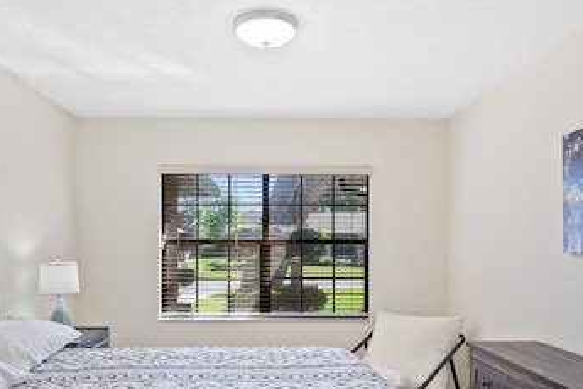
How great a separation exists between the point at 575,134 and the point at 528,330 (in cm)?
122

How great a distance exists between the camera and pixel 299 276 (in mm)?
4465

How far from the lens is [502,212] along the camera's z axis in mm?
3447

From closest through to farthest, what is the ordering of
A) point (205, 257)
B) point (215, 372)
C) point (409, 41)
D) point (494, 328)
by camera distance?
point (215, 372) < point (409, 41) < point (494, 328) < point (205, 257)

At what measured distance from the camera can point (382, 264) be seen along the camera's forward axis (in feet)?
14.4

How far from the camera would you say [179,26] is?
259 centimetres

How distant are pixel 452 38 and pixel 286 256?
2.40 metres

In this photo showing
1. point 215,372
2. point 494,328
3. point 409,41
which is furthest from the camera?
point 494,328

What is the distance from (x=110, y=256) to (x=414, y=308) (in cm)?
284

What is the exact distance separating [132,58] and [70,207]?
5.78 ft

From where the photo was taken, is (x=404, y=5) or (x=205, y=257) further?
(x=205, y=257)

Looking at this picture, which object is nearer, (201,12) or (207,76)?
(201,12)

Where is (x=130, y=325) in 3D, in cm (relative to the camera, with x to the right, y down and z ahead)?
(-147, 120, 416)

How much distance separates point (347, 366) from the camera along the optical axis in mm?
2429

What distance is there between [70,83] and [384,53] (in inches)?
86.4

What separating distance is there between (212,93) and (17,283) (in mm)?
1970

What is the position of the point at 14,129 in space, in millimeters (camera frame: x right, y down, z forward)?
(-1921, -438, 3252)

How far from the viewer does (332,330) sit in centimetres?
425

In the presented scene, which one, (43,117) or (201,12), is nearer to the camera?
(201,12)

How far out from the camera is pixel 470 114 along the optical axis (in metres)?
4.09

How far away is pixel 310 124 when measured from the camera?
4451 millimetres

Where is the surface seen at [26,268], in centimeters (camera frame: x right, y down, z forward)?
(-194, 54, 332)

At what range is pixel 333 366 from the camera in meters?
2.43
